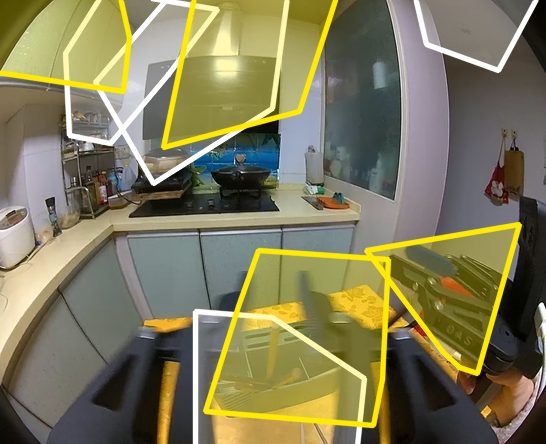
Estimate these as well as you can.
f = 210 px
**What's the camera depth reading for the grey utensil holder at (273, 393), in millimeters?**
It's roughly 218 mm from the lens.

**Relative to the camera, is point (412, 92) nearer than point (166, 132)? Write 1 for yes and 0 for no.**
1

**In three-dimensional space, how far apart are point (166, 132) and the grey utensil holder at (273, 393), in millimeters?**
Best guess: 1286 mm.

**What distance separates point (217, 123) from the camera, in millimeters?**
Depth: 1083 mm.

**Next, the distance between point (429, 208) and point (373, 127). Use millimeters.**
approx 438 mm

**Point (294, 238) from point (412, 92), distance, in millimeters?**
About 807 mm.

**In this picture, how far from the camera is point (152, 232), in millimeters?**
Around 814 mm.

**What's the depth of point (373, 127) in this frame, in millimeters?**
Somewhere near 798 mm.

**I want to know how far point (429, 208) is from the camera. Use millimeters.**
It's 726 mm away.

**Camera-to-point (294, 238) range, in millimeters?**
It's roughly 951 mm from the lens.

